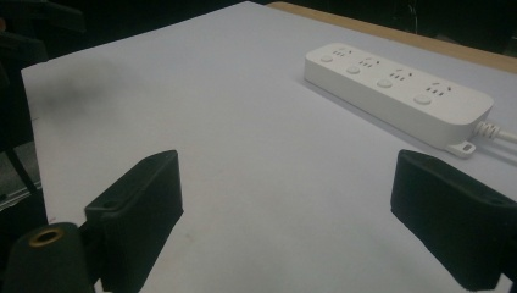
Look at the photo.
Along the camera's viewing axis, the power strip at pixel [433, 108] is 24.1 centimetres out.
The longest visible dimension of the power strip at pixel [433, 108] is 18.9 centimetres.
